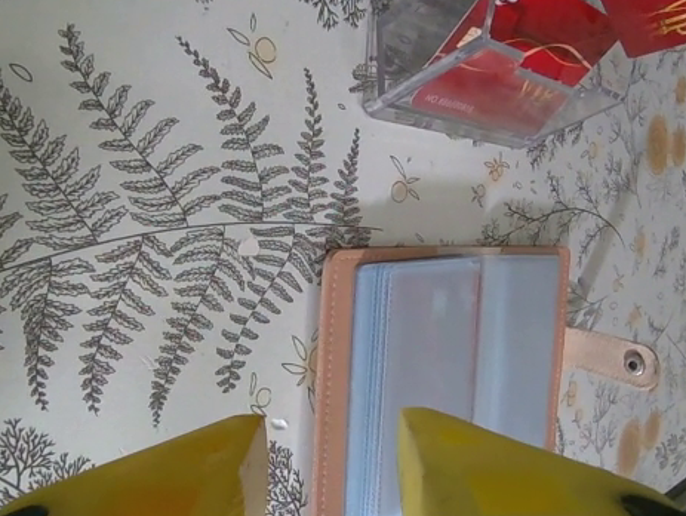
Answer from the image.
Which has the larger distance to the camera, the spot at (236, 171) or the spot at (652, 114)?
The spot at (652, 114) is the farther one.
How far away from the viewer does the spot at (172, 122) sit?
It's 14.9 cm away.
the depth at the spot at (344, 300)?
Around 19.0 cm.
